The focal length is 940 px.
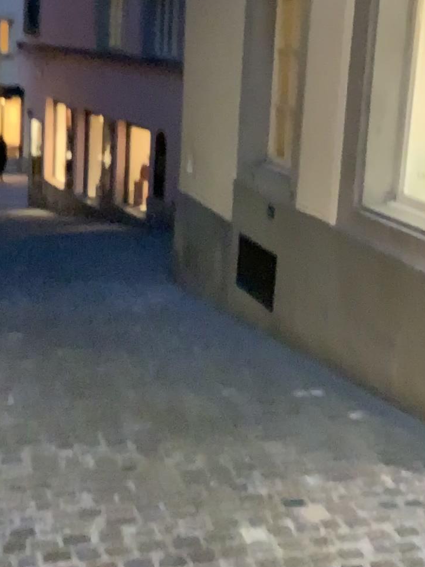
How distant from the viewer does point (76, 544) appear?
3.06m

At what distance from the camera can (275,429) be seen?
4261mm

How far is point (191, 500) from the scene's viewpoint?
3433 mm

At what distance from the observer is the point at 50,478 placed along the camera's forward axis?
3630mm

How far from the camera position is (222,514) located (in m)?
3.32

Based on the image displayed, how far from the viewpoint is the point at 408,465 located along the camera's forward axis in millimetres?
3815

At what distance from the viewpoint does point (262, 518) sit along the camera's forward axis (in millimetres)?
3282

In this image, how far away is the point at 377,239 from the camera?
4.82 metres

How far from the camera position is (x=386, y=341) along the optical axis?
4.71m
